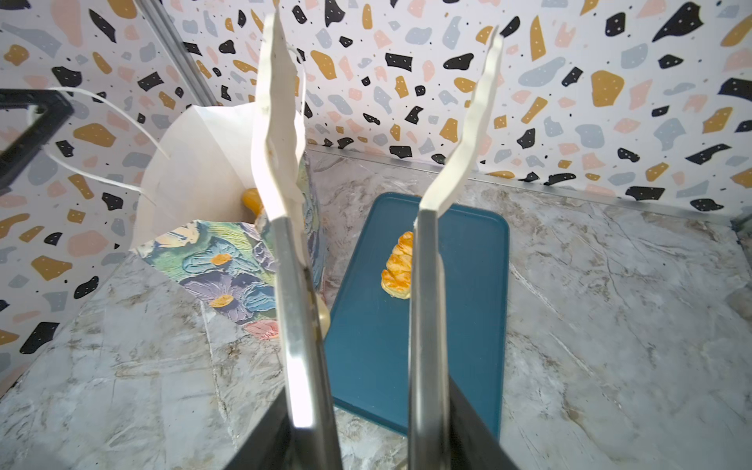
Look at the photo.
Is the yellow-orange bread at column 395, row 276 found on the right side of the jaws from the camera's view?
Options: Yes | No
Yes
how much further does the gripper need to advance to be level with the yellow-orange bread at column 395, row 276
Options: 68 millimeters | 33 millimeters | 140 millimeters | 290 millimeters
290 millimeters
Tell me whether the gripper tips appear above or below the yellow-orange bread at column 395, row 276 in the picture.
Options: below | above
below
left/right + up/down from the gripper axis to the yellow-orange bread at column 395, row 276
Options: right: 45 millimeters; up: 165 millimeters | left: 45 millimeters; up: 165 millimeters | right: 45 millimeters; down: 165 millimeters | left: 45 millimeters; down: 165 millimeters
right: 45 millimeters; down: 165 millimeters
